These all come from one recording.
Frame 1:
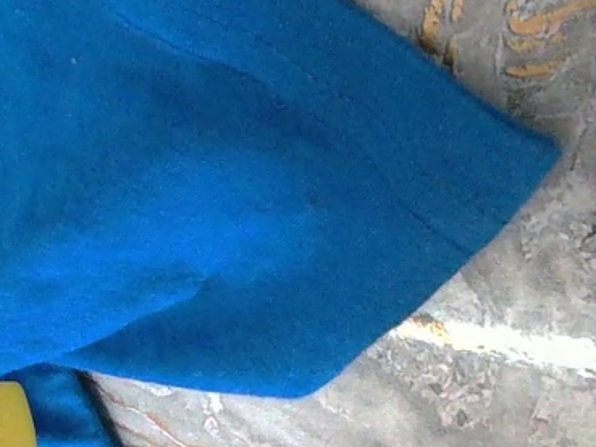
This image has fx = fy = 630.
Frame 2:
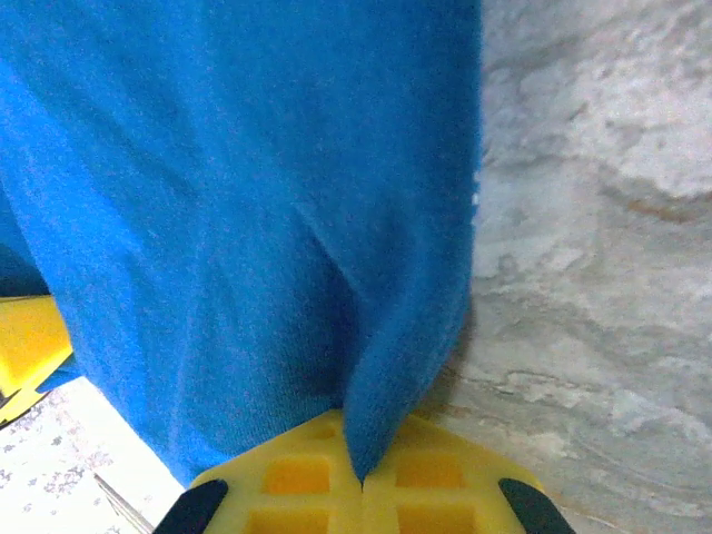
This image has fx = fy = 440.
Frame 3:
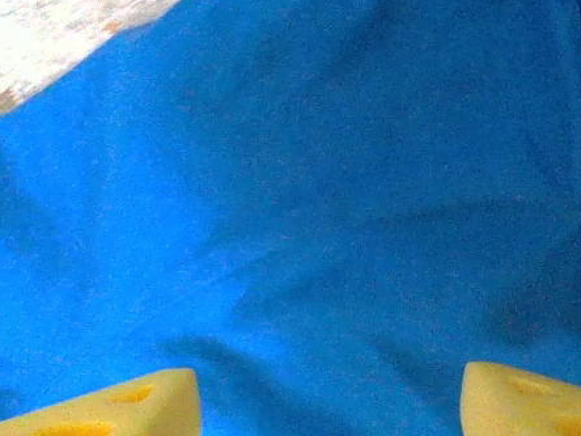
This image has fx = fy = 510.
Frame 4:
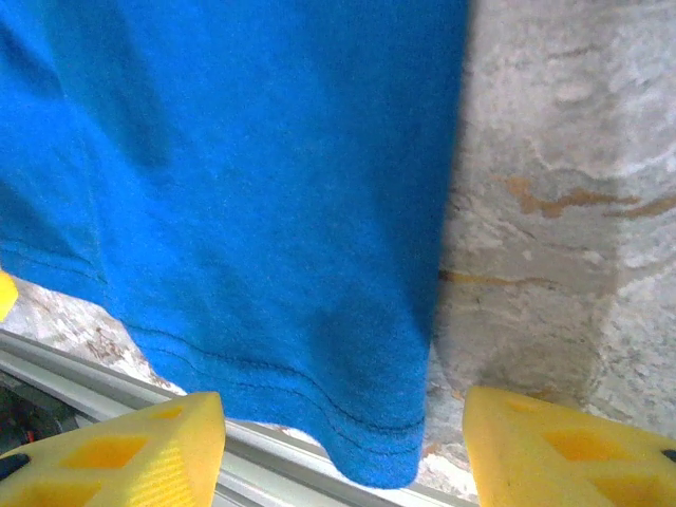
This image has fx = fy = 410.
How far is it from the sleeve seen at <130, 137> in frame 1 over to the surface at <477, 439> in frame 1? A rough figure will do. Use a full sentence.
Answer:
The segment joining the sleeve seen at <130, 137> in frame 1 and the surface at <477, 439> in frame 1 has a length of 8 centimetres.
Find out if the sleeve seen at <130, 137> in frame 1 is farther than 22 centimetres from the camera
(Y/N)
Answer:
N.
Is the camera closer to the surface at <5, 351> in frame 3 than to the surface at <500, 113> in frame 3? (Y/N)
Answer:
N.
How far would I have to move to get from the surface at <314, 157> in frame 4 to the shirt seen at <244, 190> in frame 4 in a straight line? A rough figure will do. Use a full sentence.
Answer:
distance from the surface at <314, 157> in frame 4 to the shirt seen at <244, 190> in frame 4 is roughly 2 centimetres
